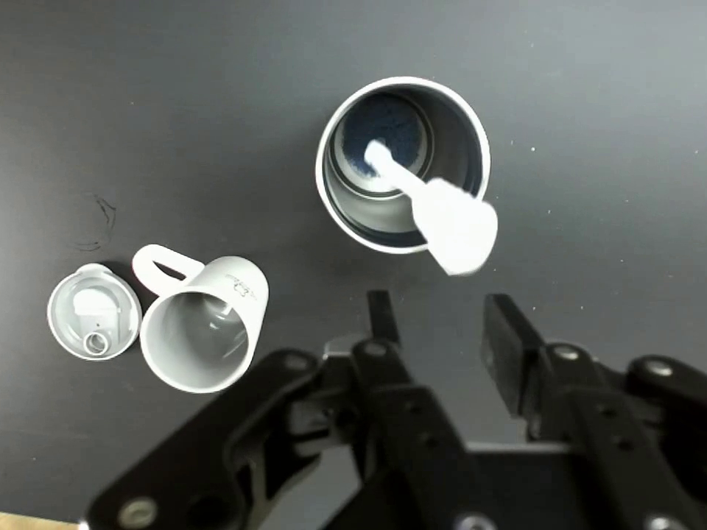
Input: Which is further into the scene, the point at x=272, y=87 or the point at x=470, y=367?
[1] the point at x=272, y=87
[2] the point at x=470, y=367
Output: 2
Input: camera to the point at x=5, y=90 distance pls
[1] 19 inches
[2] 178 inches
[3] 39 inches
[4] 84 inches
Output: 1
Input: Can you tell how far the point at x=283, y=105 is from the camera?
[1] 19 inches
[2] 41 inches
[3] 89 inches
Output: 1
